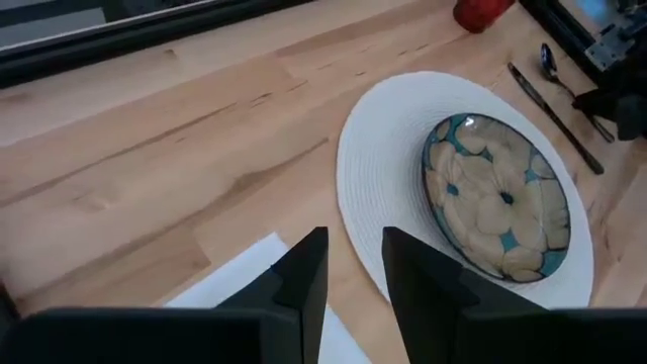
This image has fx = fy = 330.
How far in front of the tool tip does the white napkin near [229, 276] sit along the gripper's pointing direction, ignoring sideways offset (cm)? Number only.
14.3
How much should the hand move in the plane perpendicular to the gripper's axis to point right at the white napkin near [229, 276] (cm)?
left 9.4, then down 11.7
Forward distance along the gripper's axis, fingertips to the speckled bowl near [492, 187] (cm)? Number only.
29.3
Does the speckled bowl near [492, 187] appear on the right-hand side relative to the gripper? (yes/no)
Yes
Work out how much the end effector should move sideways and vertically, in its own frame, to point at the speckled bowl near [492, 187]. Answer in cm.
right 20.1, then down 8.9
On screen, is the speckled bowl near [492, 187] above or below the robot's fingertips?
Above
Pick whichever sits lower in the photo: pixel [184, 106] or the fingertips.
The fingertips
